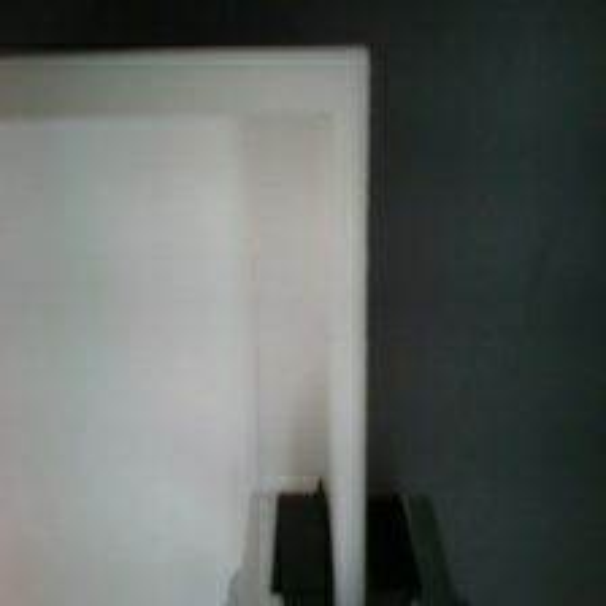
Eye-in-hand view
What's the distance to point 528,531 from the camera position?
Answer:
The depth is 20.0 centimetres.
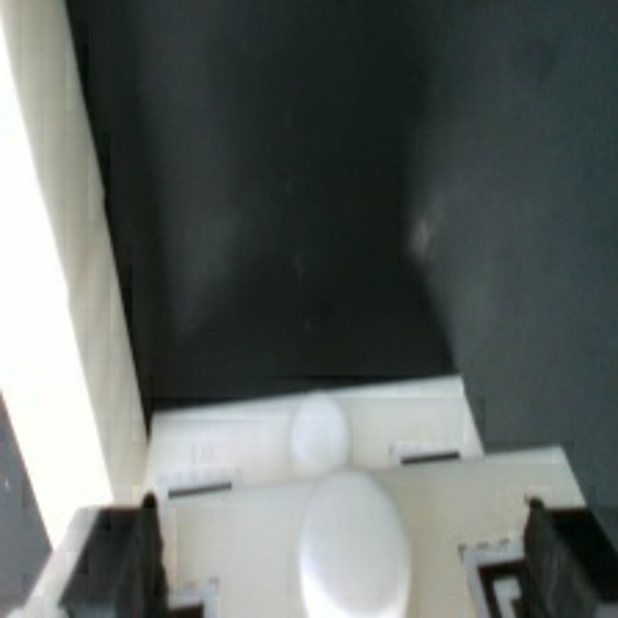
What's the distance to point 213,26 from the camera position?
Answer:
The depth is 11.4 centimetres.
